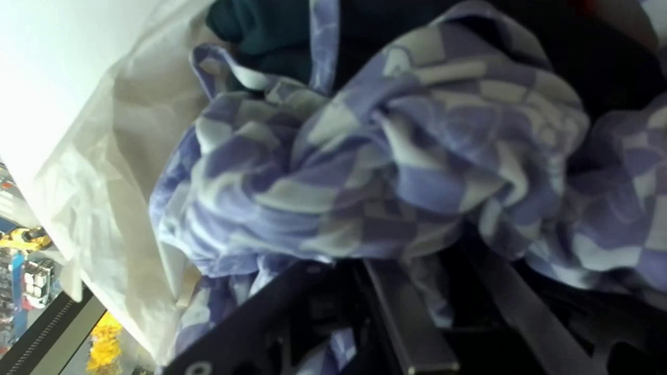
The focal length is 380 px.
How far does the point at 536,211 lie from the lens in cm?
9.2

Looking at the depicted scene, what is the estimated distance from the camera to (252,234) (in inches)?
3.94

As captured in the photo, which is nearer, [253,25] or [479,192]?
[479,192]

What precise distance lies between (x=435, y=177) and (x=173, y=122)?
11.1 centimetres

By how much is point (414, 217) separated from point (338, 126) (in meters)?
0.03

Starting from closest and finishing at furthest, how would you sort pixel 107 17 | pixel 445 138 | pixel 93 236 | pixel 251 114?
pixel 445 138, pixel 251 114, pixel 93 236, pixel 107 17

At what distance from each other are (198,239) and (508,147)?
0.09m

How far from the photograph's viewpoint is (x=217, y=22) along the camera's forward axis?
0.456 ft

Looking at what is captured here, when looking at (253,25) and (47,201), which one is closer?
(253,25)

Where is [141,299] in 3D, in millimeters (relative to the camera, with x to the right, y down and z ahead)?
(-85, 48, 168)

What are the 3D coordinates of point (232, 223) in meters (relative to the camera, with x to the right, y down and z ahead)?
(-0.027, 0.009, 0.102)

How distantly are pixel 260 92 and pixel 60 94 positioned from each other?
0.15m

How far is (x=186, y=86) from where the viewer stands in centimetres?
15.3

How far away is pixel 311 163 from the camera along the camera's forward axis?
9.7 centimetres

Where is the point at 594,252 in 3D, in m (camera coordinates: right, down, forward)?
(0.065, 0.016, 0.095)

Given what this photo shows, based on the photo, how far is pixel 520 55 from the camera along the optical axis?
0.10 metres

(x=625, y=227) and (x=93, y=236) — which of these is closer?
(x=625, y=227)

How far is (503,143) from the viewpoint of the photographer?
0.09 m

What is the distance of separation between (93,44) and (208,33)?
8.8 cm

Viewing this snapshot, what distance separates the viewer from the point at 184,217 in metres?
0.12

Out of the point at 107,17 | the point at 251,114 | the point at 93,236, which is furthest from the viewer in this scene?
the point at 107,17

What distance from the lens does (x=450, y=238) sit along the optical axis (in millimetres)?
97
